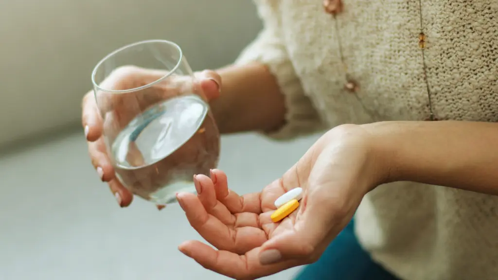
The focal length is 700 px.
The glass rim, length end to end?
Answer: ~0.063 meters.
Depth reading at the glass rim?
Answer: ~0.473 meters.
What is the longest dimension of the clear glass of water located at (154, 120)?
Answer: ~0.104 meters.
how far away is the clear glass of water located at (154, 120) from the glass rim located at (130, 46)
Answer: ~0.062 meters.
